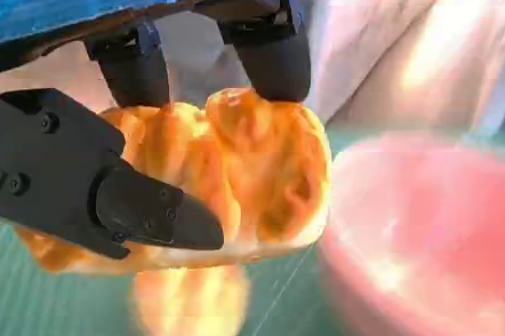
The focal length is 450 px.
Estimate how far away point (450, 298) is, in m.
0.331
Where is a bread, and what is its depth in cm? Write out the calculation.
Pixel: (186, 312)
Endpoints: (133, 328), (243, 322)
Size in the image = √((243 - 133)² + (328 - 322)²) = 110 px
Physical size ≈ 6.6 cm
Depth = focal length × physical size / size in the image = 450 × 6.6 / 110 = 27.0 cm
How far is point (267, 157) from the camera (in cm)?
14.1
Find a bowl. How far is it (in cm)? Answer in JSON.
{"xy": [456, 247], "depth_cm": 34.7}
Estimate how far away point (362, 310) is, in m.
0.225
